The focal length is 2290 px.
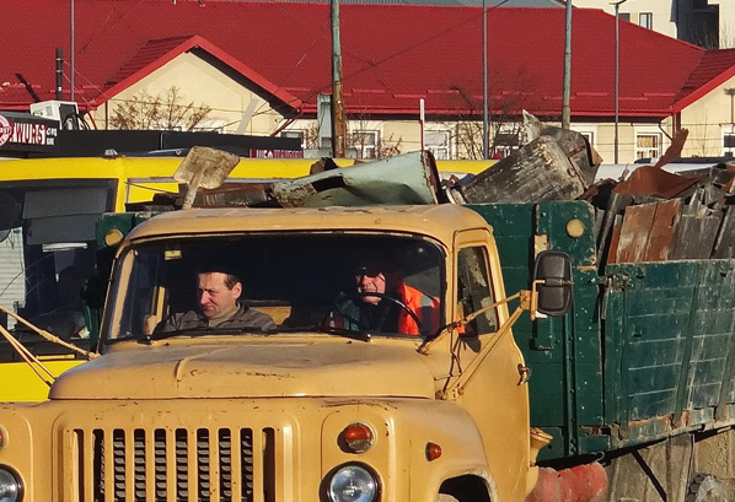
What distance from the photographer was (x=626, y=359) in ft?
32.2

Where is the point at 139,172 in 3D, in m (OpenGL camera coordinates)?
(-1.63, 0.56, -16.35)

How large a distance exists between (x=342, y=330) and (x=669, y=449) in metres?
2.44

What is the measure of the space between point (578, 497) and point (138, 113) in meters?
61.6

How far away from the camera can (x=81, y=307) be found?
1555 centimetres

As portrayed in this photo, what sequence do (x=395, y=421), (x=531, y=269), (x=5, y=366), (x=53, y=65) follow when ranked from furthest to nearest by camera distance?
1. (x=53, y=65)
2. (x=5, y=366)
3. (x=531, y=269)
4. (x=395, y=421)

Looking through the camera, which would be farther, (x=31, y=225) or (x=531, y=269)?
(x=31, y=225)

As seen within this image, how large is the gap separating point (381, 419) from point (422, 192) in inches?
83.1

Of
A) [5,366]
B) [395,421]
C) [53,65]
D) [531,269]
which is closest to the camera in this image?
[395,421]

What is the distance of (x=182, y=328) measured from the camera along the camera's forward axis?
29.8ft

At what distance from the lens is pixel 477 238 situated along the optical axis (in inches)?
369

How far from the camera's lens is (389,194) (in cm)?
991

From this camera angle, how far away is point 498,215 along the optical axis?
980 cm

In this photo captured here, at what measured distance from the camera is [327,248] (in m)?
9.07

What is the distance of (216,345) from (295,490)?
1.03 metres

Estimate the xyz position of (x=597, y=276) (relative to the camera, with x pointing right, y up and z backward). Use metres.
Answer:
(0.97, -0.11, -9.70)

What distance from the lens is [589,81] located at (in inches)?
3154

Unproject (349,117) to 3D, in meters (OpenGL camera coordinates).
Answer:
(-0.58, 4.38, -75.19)

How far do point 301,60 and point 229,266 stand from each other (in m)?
68.6

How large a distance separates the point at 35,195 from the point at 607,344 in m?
7.20

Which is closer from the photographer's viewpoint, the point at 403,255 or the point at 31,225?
the point at 403,255

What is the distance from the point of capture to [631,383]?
9840mm

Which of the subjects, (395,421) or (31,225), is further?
(31,225)
